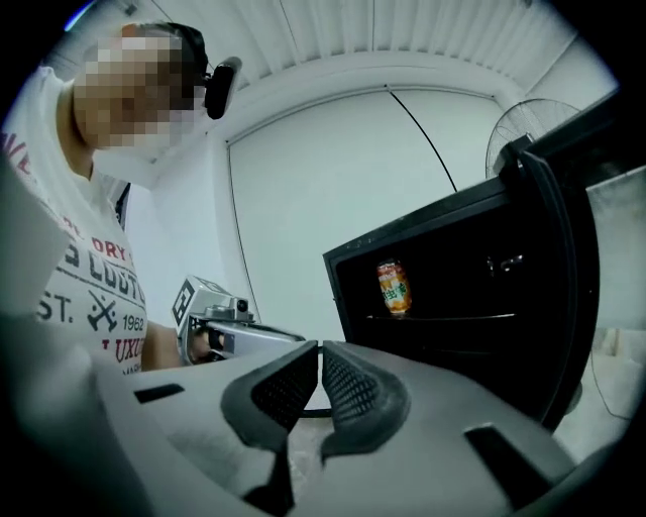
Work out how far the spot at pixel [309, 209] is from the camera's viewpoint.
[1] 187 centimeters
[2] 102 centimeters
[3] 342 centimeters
2
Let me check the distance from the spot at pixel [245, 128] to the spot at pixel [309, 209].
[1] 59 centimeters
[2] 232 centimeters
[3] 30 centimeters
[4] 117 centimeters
4
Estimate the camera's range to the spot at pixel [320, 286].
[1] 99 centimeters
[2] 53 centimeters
1
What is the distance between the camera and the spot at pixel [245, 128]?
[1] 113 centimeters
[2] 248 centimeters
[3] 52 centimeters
1
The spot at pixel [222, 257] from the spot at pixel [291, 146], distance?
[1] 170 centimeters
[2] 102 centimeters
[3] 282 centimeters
2
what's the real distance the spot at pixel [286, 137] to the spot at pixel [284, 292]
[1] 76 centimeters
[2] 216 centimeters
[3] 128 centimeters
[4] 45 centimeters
3
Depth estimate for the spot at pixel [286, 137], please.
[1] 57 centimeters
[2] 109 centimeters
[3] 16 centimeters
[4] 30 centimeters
2
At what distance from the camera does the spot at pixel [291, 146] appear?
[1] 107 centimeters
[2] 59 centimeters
1
